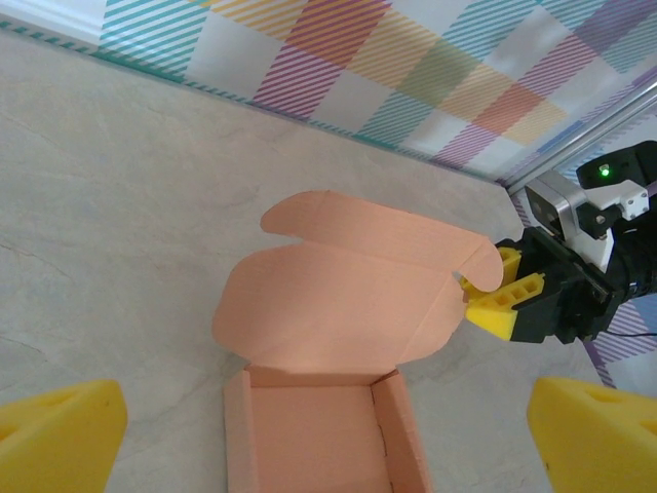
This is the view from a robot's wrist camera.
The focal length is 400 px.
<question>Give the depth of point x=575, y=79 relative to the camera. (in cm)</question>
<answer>62.5 cm</answer>
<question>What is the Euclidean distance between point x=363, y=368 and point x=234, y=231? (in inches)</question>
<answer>6.8 in</answer>
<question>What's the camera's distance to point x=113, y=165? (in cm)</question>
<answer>34.7 cm</answer>
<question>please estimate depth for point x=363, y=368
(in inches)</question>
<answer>13.5 in</answer>
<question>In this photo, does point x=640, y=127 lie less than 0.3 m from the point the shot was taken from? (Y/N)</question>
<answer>N</answer>
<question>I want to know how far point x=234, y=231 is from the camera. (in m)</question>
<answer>0.385 m</answer>
